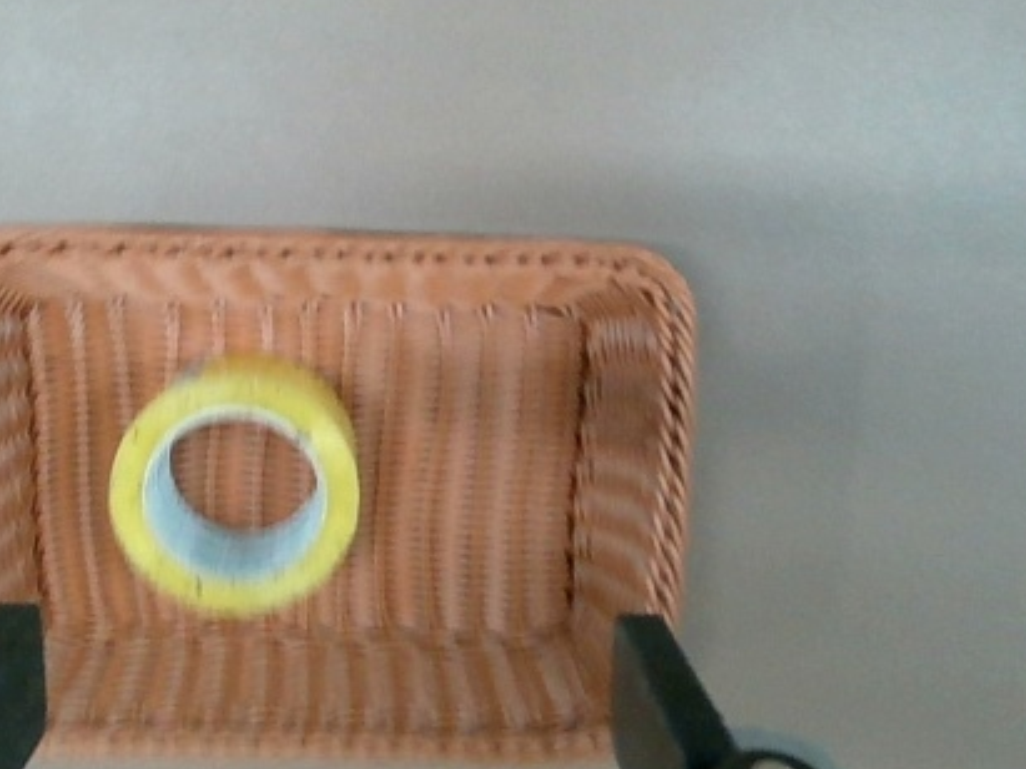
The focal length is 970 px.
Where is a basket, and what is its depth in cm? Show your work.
Location: (335, 253)
Edge pixels: (290, 757), (298, 232)
Span in pixels = √((298 − 290)² + (757 − 232)²) = 525 px
Real span ≈ 24.3 cm
Distance = focal length × real span ÷ span in pixels = 970 × 24.3 ÷ 525 = 44.9 cm
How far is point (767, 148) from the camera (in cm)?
47.4
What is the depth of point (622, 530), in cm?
46.4
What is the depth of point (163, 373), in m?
0.479
